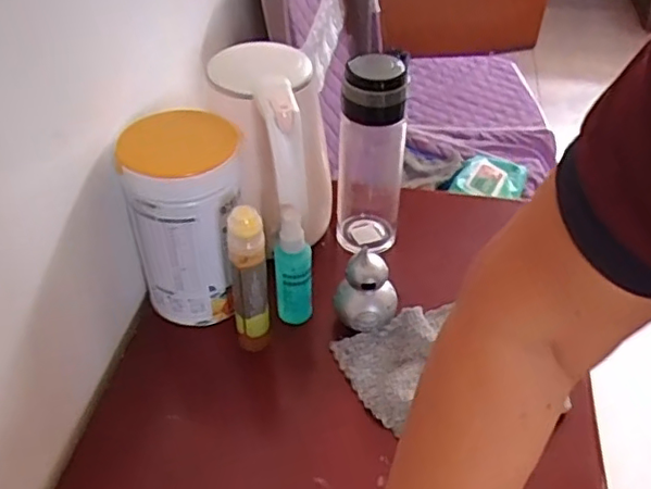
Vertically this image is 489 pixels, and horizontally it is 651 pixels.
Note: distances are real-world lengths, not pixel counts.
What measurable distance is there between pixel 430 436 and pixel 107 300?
1.268 feet

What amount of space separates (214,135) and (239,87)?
2.01 inches

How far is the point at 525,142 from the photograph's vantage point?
4.732 ft

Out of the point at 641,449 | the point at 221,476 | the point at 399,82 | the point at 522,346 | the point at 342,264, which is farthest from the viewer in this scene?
the point at 641,449

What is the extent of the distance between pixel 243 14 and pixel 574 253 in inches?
27.68

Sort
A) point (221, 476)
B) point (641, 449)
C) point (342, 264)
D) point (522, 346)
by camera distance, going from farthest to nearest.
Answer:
point (641, 449) → point (342, 264) → point (221, 476) → point (522, 346)

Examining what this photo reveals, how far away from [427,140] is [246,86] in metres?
0.857

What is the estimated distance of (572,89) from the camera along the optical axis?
2539mm

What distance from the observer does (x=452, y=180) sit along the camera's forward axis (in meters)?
1.251

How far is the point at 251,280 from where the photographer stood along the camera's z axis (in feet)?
1.891

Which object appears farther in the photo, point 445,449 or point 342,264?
point 342,264

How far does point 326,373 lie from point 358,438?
7.5 cm

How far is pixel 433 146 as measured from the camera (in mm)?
1404

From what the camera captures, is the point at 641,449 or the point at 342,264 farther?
the point at 641,449

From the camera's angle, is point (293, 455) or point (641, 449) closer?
point (293, 455)

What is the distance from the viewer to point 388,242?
2.486ft

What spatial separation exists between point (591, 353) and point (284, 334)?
37.5cm

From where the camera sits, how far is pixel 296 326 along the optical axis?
2.208 ft

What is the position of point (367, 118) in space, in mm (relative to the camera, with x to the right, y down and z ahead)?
(41, -122, 635)

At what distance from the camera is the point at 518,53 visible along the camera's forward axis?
2.708 meters

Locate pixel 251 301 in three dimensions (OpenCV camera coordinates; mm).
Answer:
(-67, 52, 591)

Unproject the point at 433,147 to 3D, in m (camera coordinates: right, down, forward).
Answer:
(0.230, -0.208, 1.401)

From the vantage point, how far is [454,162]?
1323 mm
